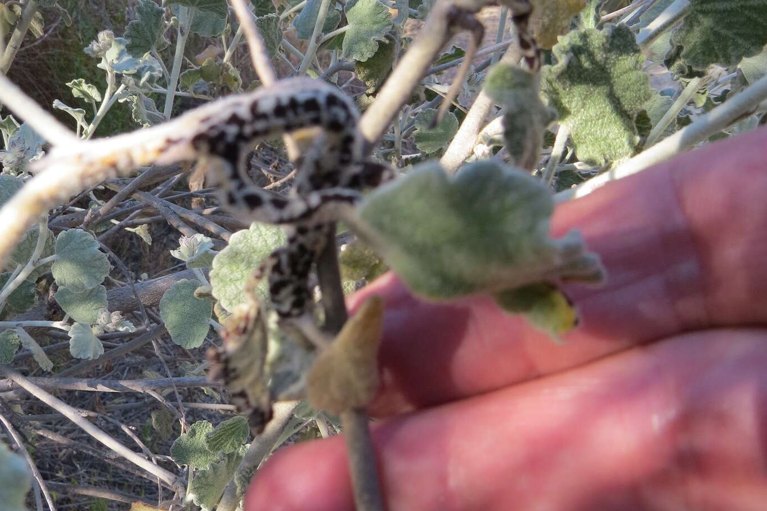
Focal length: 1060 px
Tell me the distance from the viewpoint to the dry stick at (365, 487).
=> ~6.4 inches.
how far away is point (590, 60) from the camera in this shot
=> ~7.9 inches.
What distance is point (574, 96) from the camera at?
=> ~8.0 inches.
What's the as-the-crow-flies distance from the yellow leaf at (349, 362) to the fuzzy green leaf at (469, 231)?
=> ~1.1 inches.
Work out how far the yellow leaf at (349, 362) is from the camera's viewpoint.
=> ~5.7 inches.
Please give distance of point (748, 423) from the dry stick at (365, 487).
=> ~3.2 inches.
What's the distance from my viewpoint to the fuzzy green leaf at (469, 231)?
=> ~5.0 inches.
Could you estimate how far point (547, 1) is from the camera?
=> ~7.8 inches.
